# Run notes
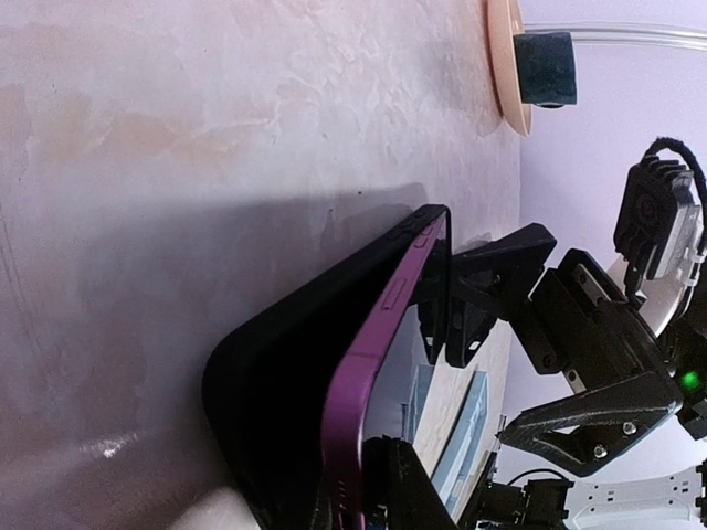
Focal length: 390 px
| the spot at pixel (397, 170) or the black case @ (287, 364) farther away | the spot at pixel (397, 170) |
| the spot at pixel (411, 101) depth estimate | 17.6 cm |
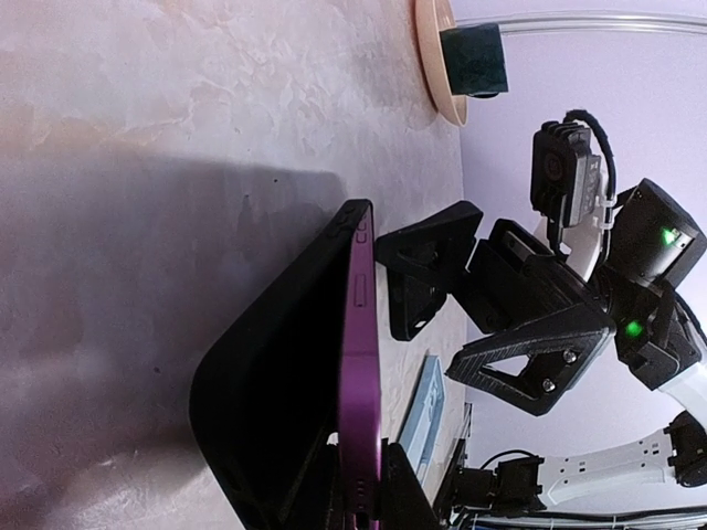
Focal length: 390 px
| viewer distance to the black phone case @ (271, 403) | 8.5 cm |
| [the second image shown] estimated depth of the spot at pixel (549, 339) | 16.4 cm |
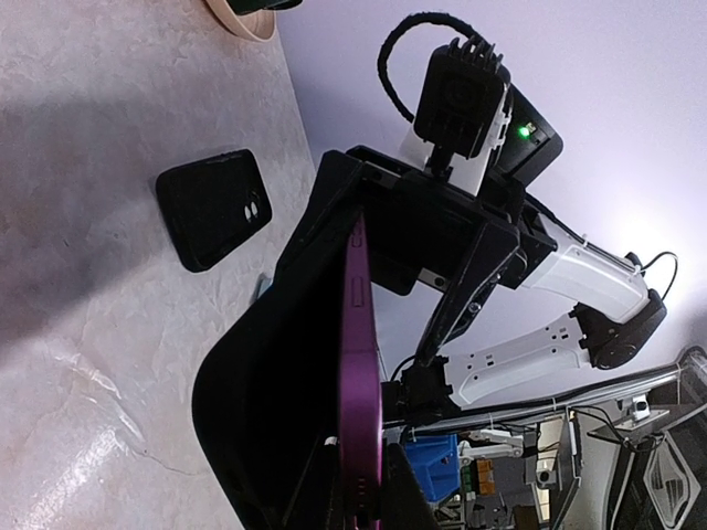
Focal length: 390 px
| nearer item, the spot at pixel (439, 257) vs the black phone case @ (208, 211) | the spot at pixel (439, 257) |
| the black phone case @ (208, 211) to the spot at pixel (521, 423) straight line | 78.5 cm |
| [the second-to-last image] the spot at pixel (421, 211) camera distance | 35.8 cm |
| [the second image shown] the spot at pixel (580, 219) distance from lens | 18.7 cm |
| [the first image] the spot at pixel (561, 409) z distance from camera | 13.2 cm |
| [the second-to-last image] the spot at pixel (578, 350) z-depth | 16.7 cm |
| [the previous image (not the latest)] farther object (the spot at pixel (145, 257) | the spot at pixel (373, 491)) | the spot at pixel (145, 257) |
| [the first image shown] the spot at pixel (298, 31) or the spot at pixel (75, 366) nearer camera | the spot at pixel (75, 366) |
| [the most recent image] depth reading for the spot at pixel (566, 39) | 52.7 cm |
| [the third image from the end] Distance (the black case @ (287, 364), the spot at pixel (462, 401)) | 27.3 cm |
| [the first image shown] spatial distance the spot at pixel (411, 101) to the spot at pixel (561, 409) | 15.3 cm |
